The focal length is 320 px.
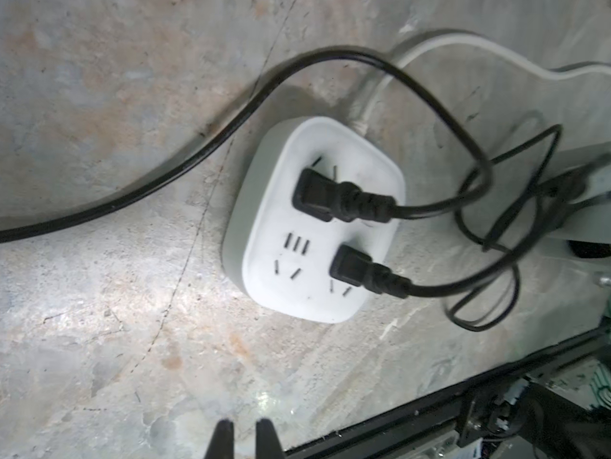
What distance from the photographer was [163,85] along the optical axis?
0.474 ft

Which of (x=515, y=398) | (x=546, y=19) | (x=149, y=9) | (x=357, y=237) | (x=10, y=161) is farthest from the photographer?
(x=515, y=398)

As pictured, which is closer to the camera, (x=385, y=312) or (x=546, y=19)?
(x=385, y=312)

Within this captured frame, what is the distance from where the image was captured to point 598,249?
1.247 ft

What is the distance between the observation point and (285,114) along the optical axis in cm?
18.8

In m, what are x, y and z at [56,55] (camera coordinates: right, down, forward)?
(-0.100, -0.066, 0.117)

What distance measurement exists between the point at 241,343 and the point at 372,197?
0.116 metres

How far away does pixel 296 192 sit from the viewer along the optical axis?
16.6cm

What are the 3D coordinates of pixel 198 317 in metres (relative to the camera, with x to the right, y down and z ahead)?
(-0.063, 0.049, 0.180)

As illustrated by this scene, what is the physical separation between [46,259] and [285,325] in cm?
14.7

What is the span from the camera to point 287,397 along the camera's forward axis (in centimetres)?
23.7

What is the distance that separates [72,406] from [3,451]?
0.036 m

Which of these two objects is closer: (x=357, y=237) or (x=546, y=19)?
(x=357, y=237)

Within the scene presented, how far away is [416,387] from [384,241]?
0.195m

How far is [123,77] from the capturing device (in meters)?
0.133

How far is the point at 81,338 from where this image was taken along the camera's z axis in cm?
14.3

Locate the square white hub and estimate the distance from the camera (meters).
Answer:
(317, 222), 0.180 meters

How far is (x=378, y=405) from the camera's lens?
1.003 feet
